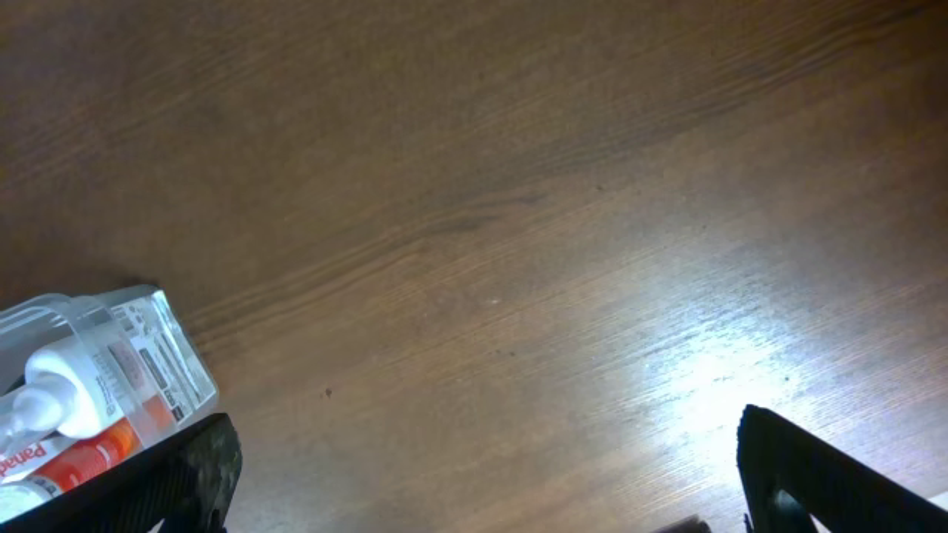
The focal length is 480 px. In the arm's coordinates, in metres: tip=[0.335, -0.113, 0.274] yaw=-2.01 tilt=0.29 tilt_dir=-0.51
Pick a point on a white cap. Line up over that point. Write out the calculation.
White cap: at (45, 399)
Where the gripper would land: (464, 257)
Offset right in the image ≈ -0.241 m
Offset up in the image ≈ -0.067 m
Image right, in the arm's axes = (cos(yaw), sin(yaw)) = (cos(-2.01), sin(-2.01)) = (-0.425, -0.905)
Image up, in the arm's axes = (-sin(yaw), cos(yaw)) = (0.905, -0.425)
Move = offset right × image right + offset up × image up = -0.241 × (-0.425, -0.905) + (-0.067) × (0.905, -0.425) = (0.042, 0.247) m
Goal = tip + move = (0.335, -0.113) + (0.042, 0.247) = (0.377, 0.134) m
Distance to move = √(0.042² + 0.247²) = 0.251 m
Already lined up (within 0.02 m)? 0.251 ≥ 0.02, so no
